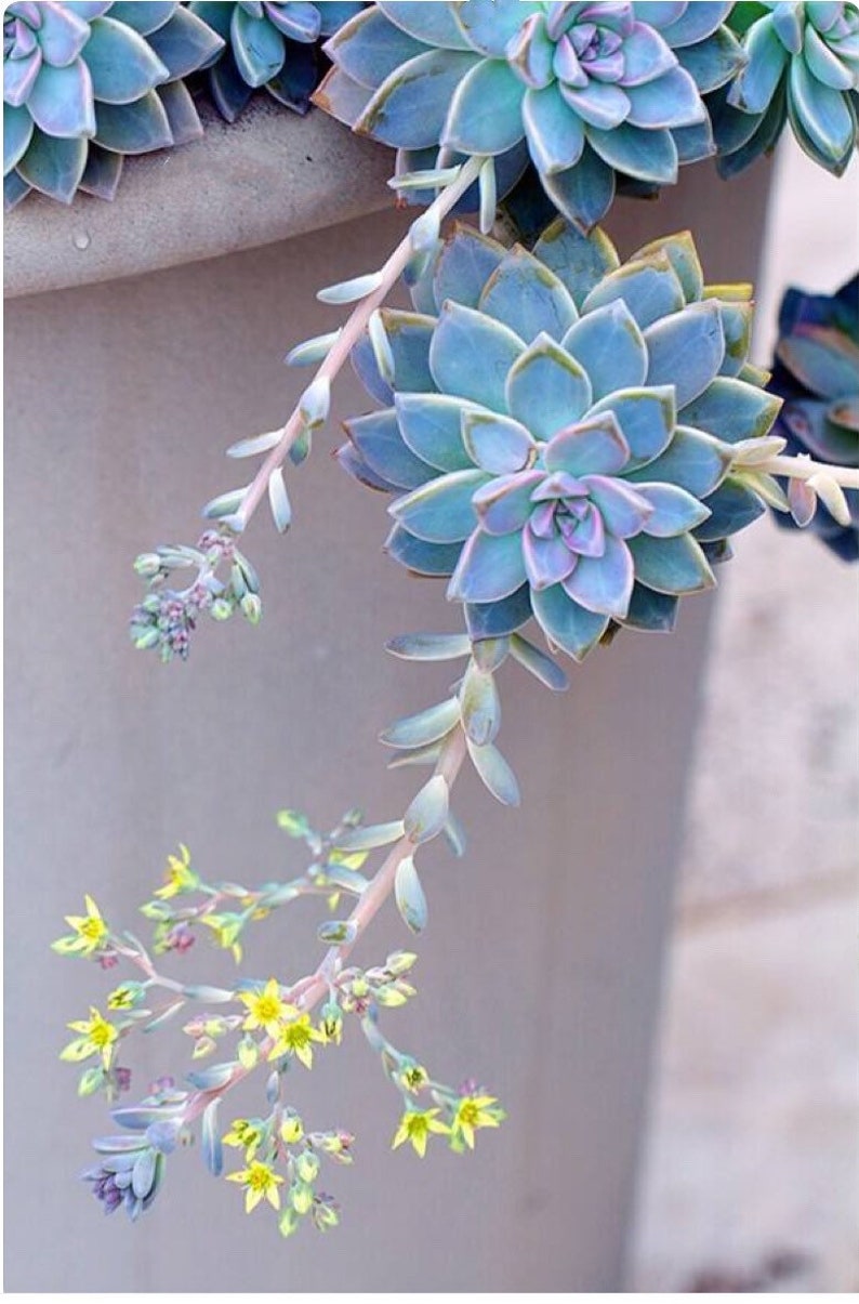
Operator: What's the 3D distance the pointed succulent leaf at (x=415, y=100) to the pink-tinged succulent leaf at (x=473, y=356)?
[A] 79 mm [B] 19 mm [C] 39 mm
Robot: A
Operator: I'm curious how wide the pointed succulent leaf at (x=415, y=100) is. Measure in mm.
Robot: 21 mm.
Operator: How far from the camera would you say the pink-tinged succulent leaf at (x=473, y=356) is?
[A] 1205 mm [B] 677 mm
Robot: B
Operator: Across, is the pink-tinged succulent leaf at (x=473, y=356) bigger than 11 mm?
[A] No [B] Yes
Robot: B
